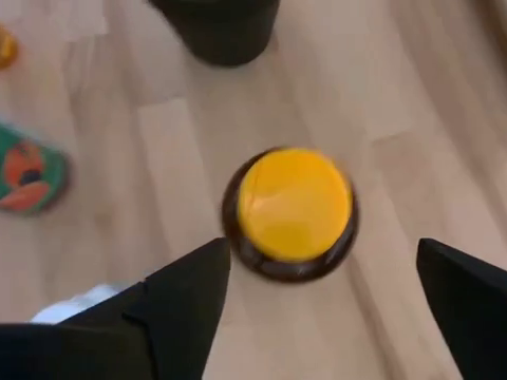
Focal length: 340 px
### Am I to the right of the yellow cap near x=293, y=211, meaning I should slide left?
yep

